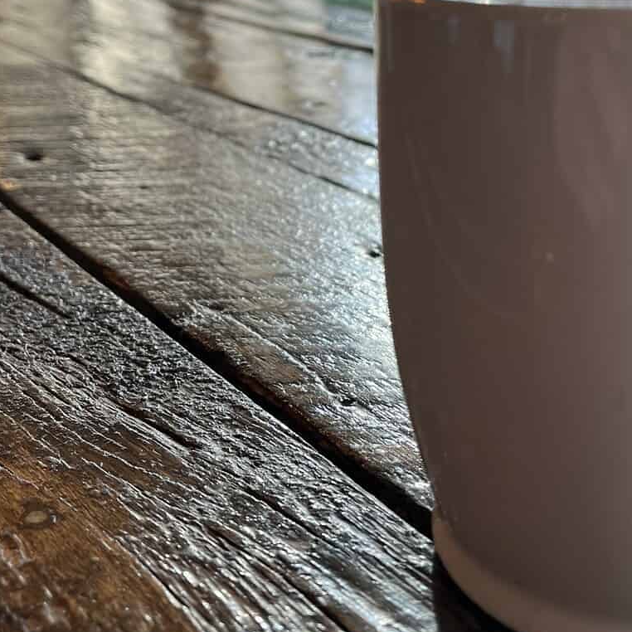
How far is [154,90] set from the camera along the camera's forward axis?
0.68 metres

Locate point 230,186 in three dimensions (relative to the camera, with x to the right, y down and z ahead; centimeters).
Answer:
(-4, -5, 48)

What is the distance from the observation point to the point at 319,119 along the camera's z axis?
588 millimetres

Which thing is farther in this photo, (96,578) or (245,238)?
(245,238)

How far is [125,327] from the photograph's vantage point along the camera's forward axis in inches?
12.9

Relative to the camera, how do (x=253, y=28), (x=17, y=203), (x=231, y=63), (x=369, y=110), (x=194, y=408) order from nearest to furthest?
1. (x=194, y=408)
2. (x=17, y=203)
3. (x=369, y=110)
4. (x=231, y=63)
5. (x=253, y=28)

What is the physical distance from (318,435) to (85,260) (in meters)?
0.16

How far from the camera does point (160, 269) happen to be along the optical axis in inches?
14.8

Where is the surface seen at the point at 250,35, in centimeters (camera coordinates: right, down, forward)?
(-5, -22, 88)

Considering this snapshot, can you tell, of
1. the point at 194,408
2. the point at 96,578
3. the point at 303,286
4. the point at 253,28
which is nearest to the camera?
the point at 96,578

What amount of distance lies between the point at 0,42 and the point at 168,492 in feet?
2.37

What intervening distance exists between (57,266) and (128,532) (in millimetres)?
180

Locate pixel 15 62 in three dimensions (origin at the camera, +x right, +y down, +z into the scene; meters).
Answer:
(-0.21, -0.17, 0.79)

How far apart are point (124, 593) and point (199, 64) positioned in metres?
0.61

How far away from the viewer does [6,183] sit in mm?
492

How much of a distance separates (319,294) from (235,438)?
0.10 meters

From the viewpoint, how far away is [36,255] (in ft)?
1.30

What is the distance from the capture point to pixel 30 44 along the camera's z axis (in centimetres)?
87

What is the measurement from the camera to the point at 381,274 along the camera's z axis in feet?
1.19

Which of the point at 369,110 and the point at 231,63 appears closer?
the point at 369,110

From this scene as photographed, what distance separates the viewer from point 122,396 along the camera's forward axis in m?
0.28
